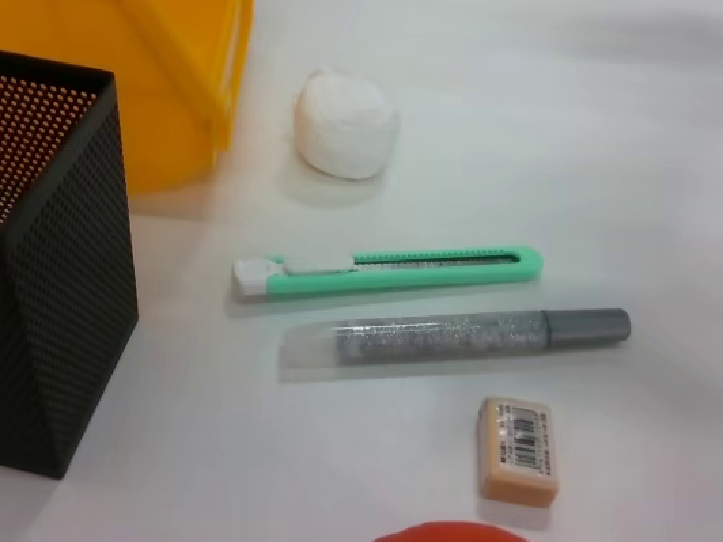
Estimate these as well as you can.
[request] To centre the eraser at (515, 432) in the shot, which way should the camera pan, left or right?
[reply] right
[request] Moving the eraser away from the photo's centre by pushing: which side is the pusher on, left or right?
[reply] left
